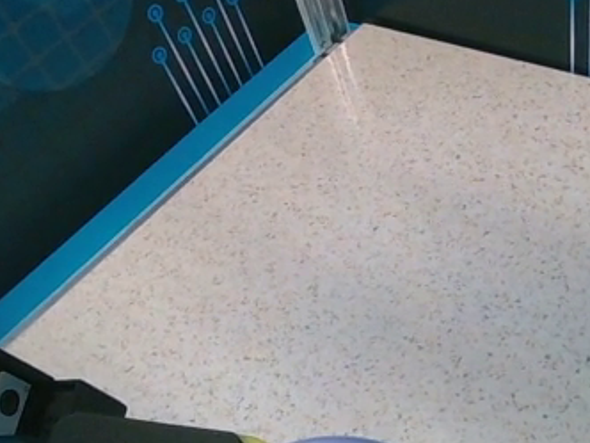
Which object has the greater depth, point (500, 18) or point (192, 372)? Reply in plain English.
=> Point (500, 18) sits farther back.
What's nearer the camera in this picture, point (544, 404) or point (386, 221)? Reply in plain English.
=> That would be point (544, 404).
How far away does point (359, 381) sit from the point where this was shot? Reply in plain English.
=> Roughly 51cm.
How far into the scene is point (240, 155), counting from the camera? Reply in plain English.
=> Roughly 74cm.
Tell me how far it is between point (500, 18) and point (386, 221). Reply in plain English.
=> They're about 25cm apart.
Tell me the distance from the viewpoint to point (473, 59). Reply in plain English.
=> 73cm.
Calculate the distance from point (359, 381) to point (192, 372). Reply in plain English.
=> Roughly 14cm in a straight line.
